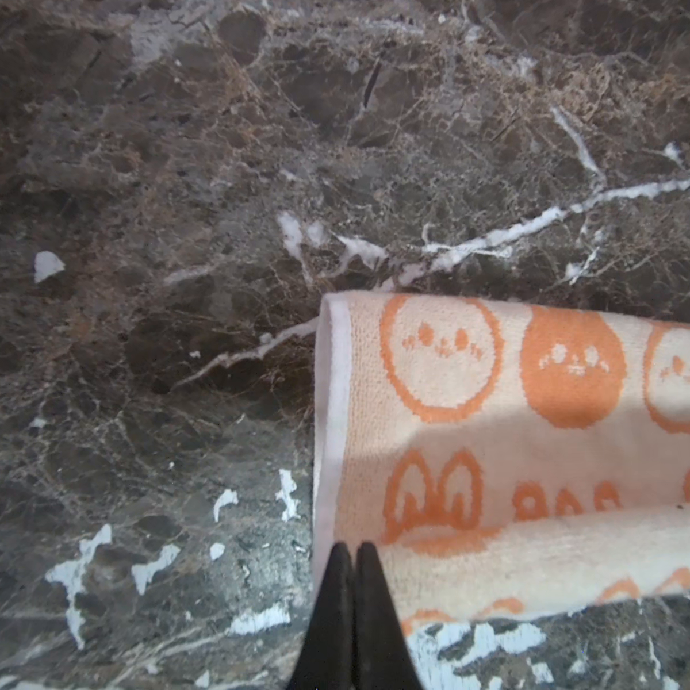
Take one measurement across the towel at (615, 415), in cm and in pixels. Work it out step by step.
Real size: about 9.7 cm
Edge pixels: (614, 599), (616, 314)
Size in the image = sqrt((616 - 614)^2 + (599 - 314)^2) = 285 px
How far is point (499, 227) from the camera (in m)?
0.165
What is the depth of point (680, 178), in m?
0.181
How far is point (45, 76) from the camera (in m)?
0.129
